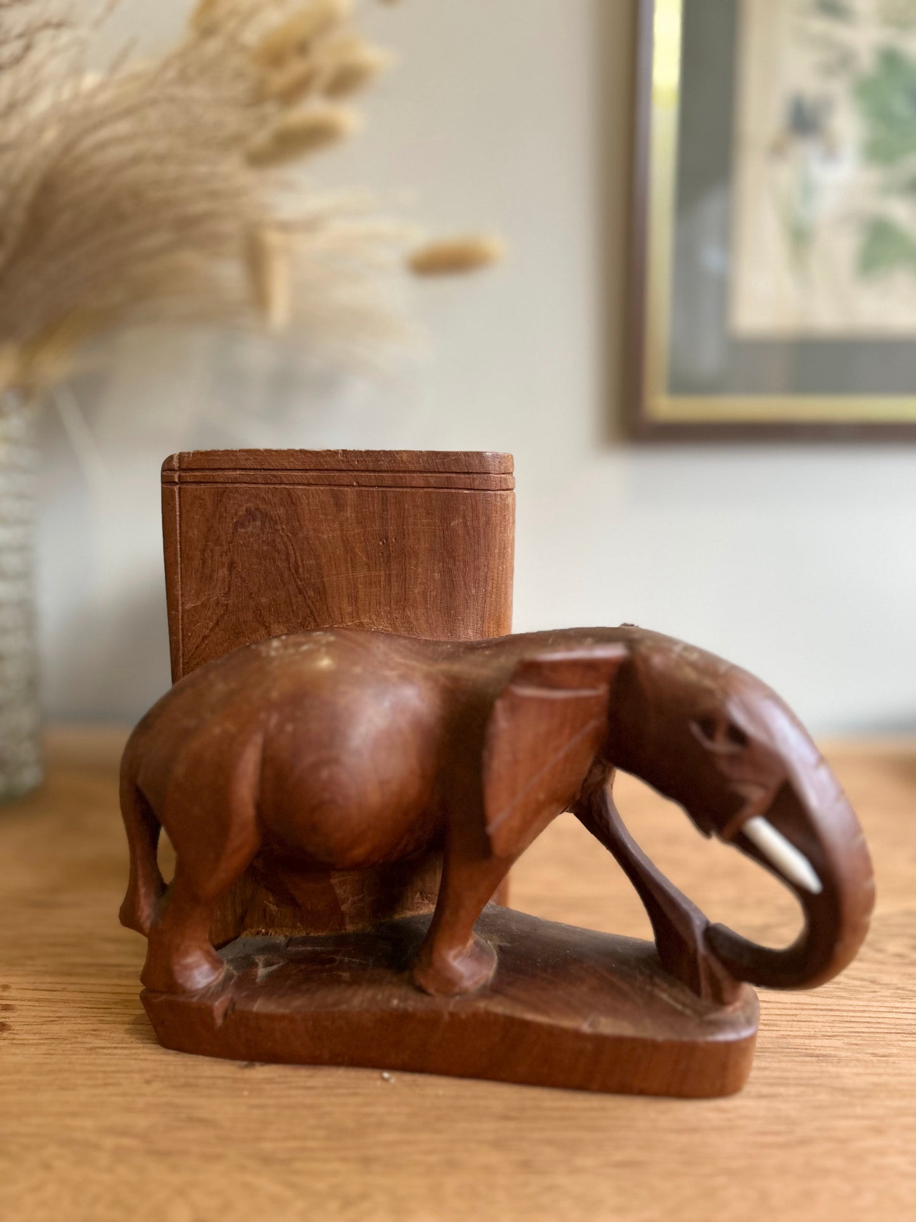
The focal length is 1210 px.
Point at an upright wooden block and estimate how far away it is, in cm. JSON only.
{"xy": [331, 578], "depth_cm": 31.9}
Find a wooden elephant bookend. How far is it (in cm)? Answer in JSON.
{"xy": [445, 835], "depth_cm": 29.1}
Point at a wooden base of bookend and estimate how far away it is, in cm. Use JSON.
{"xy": [483, 1032], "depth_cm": 28.0}
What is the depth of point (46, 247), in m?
0.428
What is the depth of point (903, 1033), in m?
0.302
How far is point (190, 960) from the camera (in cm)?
29.3
